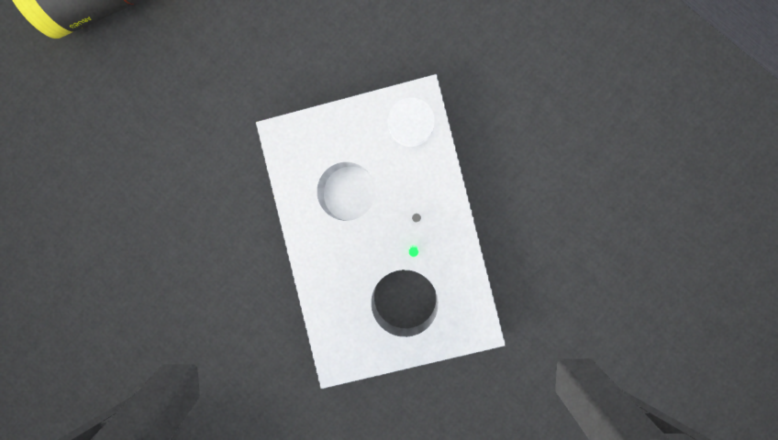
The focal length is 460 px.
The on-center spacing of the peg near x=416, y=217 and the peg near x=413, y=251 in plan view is 2.5 cm.
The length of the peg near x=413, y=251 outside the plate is 3.2 cm.
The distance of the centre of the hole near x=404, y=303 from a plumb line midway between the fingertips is 2.2 cm.
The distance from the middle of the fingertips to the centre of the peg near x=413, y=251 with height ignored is 2.1 cm.
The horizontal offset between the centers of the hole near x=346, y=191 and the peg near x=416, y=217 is 5.9 cm.
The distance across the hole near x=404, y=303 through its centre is 5.2 cm.
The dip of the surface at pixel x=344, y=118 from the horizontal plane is 0 degrees.
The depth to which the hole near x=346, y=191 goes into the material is 2.8 cm.
